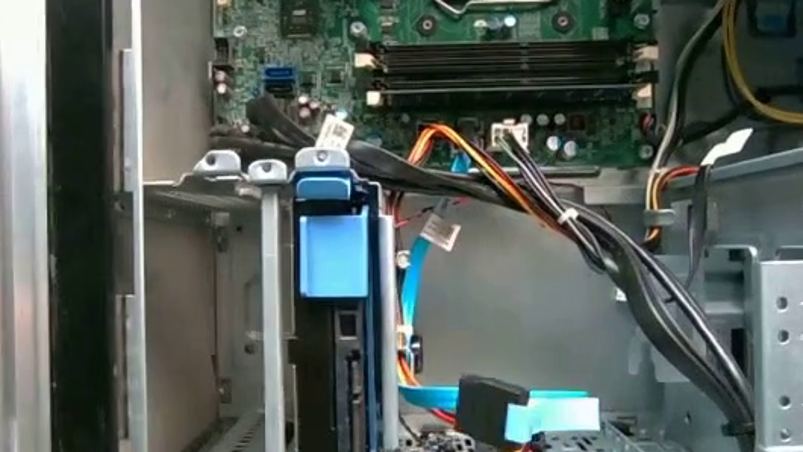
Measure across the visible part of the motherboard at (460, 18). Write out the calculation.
Physical span ≈ 24.4 cm
Endpoints: (214, 18), (653, 18)
Apparent span = 653 - 214 = 439 px
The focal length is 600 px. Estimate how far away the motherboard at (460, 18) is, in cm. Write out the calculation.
Distance = focal length * physical span / apparent span = 600 * 24.4 / 439 = 33.3 cm
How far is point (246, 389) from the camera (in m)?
0.345
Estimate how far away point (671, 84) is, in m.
0.332
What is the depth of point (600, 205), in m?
0.338
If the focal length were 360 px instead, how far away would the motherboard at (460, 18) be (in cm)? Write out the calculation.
Distance = focal length * physical span / apparent span = 360 * 24.4 / 439 = 20.0 cm
